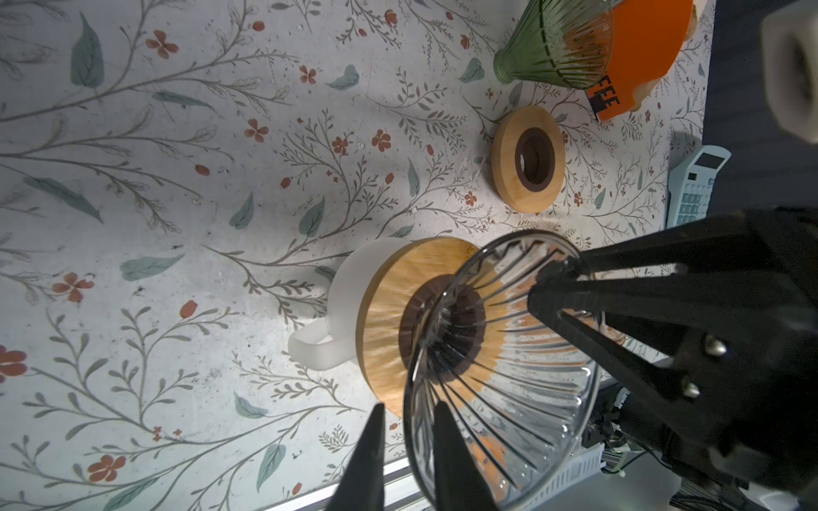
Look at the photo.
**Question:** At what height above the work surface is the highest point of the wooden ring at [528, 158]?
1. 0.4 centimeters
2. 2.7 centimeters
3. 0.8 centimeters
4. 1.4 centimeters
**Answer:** 2

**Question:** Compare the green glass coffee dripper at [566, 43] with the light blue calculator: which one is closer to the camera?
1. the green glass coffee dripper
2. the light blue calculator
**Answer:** 1

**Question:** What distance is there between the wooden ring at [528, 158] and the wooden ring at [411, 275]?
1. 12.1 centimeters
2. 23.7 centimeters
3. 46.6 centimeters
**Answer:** 2

